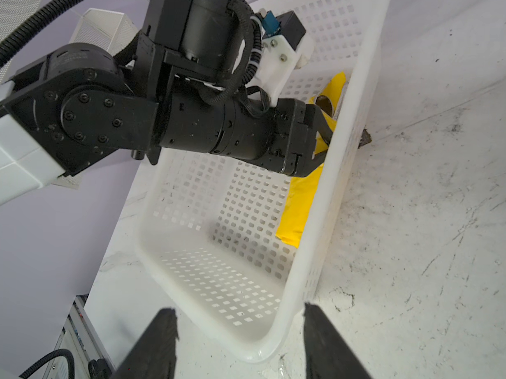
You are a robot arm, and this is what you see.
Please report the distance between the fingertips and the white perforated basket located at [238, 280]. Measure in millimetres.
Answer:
257
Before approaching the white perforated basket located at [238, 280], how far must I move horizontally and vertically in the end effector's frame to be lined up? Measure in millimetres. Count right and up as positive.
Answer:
(7, -184)
